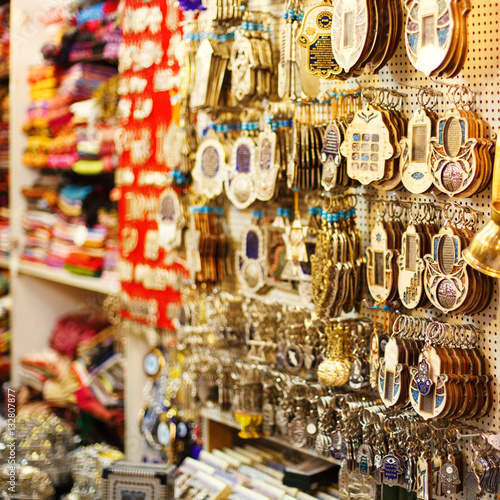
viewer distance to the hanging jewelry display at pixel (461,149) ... 119 centimeters
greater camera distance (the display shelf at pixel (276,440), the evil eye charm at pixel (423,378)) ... the display shelf
